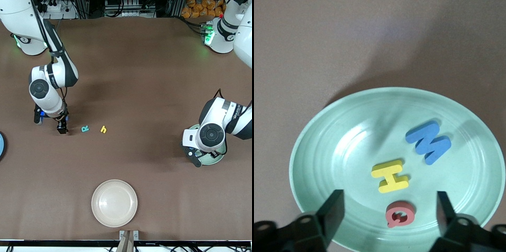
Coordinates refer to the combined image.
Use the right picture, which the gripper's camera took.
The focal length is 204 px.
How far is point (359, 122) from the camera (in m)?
0.18
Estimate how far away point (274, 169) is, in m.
0.21
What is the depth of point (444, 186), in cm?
21.3
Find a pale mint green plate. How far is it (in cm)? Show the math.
Pixel: (318, 157)
Endpoints: (289, 169), (505, 169)
Size in pixels = 505 - 289 = 216 px
Actual size: about 19.1 cm
Distance from the camera = focal length * actual size / size in pixels = 204 * 19.1 / 216 = 18.0 cm
